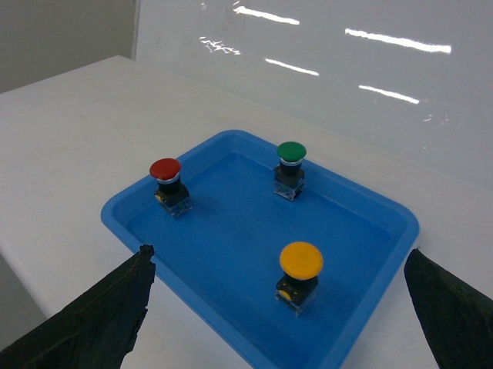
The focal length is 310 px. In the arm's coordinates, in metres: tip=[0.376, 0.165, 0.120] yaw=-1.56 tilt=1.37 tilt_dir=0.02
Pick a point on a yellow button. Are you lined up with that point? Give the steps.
Yellow button: at (301, 259)
Going straight down, the gripper lands: below the image
Offset right in the image ≈ 0.032 m
Offset up in the image ≈ 0.105 m
Image right, in the arm's axes = (cos(yaw), sin(yaw)) = (cos(-1.56), sin(-1.56)) = (0.011, -1.000)
Image up, in the arm's axes = (-sin(yaw), cos(yaw)) = (1.000, 0.011)
Move = offset right × image right + offset up × image up = 0.032 × (0.011, -1.000) + 0.105 × (1.000, 0.011) = (0.105, -0.031) m
Goal = tip + move = (0.376, 0.165) + (0.105, -0.031) = (0.481, 0.134) m
Distance to move = √(0.105² + (-0.031)²) = 0.109 m
Lined up (within 0.02 m)? 0.109 ≥ 0.02, so no
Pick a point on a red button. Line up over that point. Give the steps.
Red button: at (166, 168)
Going straight down, the gripper lands: below the image
Offset right in the image ≈ -0.115 m
Offset up in the image ≈ 0.235 m
Image right, in the arm's axes = (cos(yaw), sin(yaw)) = (cos(-1.56), sin(-1.56)) = (0.011, -1.000)
Image up, in the arm's axes = (-sin(yaw), cos(yaw)) = (1.000, 0.011)
Move = offset right × image right + offset up × image up = -0.115 × (0.011, -1.000) + 0.235 × (1.000, 0.011) = (0.234, 0.118) m
Goal = tip + move = (0.376, 0.165) + (0.234, 0.118) = (0.610, 0.283) m
Distance to move = √(0.234² + 0.118²) = 0.262 m
Lined up before the move (within 0.02 m)? 0.262 ≥ 0.02, so no
